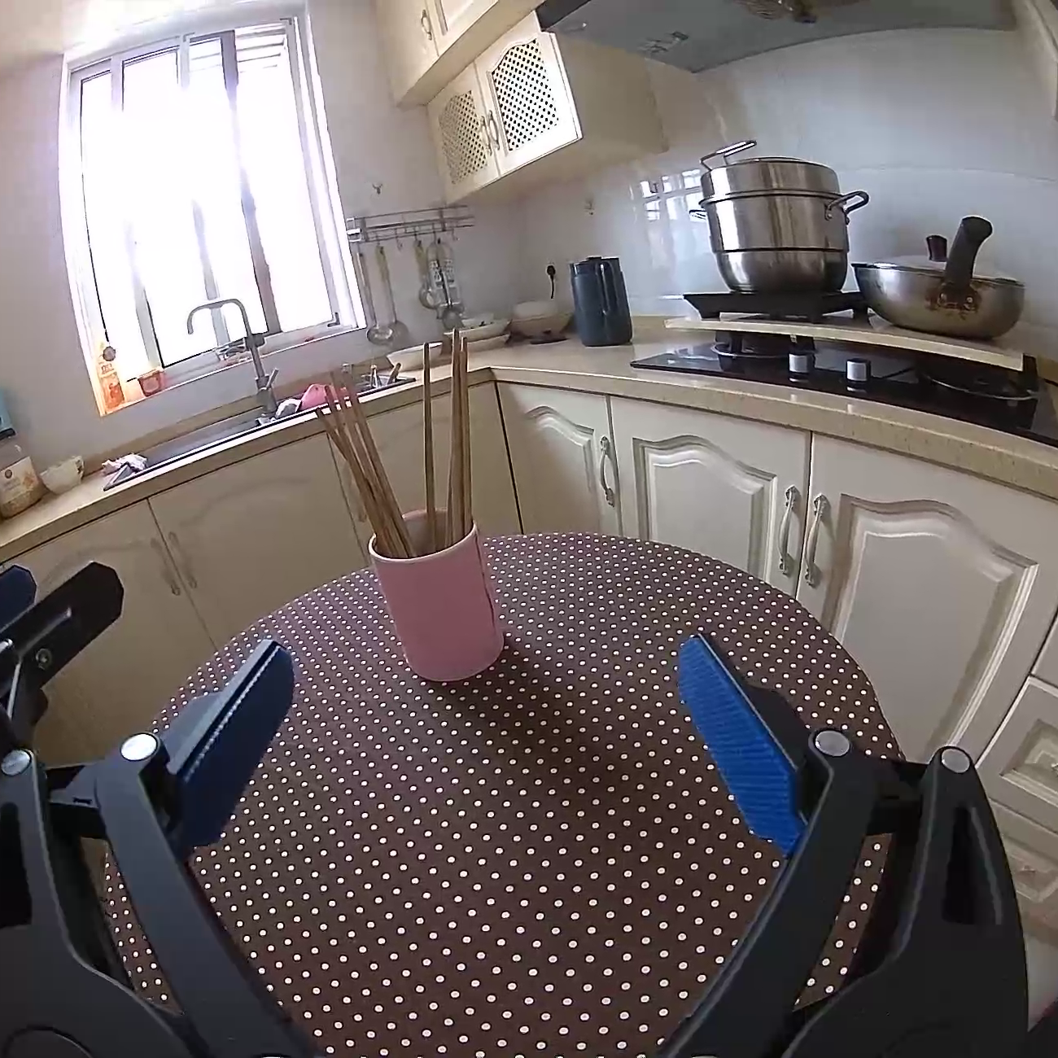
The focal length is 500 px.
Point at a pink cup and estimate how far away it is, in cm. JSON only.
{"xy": [439, 596], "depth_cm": 34.5}
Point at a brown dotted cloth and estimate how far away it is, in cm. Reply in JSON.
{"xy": [516, 861], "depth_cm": 22.1}
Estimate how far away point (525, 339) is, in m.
1.678
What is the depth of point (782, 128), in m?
0.779
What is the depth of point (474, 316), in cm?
164.6
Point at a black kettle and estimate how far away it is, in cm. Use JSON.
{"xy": [602, 313], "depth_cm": 120.0}
